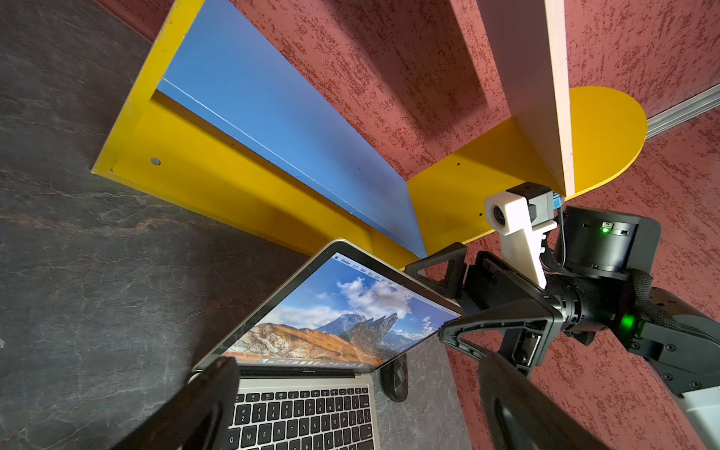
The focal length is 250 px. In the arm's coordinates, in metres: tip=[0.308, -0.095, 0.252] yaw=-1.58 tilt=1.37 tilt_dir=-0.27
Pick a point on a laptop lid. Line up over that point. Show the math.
Laptop lid: at (330, 312)
Where the gripper would land: (123, 430)
Gap right in the picture ≈ 0.099 m
Gap up in the picture ≈ 0.094 m
Picture right, in the arm's axes = (cos(yaw), sin(yaw)) = (cos(-1.58), sin(-1.58)) = (-0.009, -1.000)
Picture up, in the arm's axes = (-sin(yaw), cos(yaw)) = (1.000, -0.009)
Move = gap right * picture right + gap up * picture up = 0.099 * (-0.009, -1.000) + 0.094 * (1.000, -0.009) = (0.093, -0.100) m
Goal = tip + move = (0.308, -0.095) + (0.093, -0.100) = (0.401, -0.195) m
Distance to move = sqrt(0.093^2 + (-0.100)^2) = 0.137 m
Already lined up (within 0.02 m)? 0.137 >= 0.02, so no
